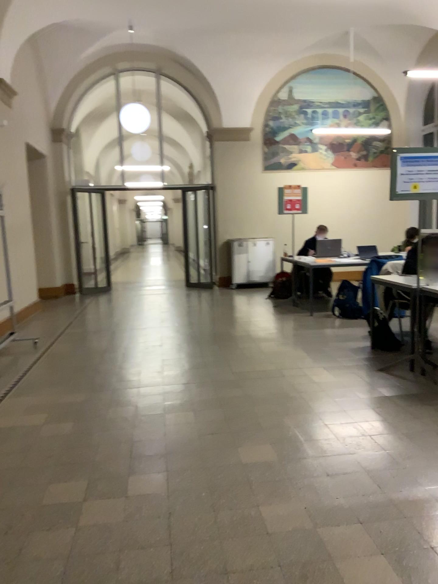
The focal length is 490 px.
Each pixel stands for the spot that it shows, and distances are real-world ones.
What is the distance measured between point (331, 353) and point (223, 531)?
2835 mm

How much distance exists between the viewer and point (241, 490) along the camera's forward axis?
91.0 inches

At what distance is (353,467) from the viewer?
2.49m

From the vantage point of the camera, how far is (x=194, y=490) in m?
2.33

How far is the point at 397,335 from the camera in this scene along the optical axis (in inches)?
182

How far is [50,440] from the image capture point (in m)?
2.95

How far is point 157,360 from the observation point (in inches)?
178

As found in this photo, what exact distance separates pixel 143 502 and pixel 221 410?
113cm

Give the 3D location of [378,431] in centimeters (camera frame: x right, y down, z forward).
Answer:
(96, 87, 291)

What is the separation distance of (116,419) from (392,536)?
1.87 m

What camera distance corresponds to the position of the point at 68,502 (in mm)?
2285

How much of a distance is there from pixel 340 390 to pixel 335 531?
1734mm

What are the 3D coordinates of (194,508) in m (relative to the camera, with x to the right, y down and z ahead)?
(-0.11, 1.00, 2.18)

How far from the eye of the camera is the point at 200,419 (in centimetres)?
317

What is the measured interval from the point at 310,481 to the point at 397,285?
2.42 metres

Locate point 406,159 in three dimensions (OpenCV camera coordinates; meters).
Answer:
(1.46, -0.98, 3.79)

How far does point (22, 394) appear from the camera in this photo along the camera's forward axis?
3748 millimetres
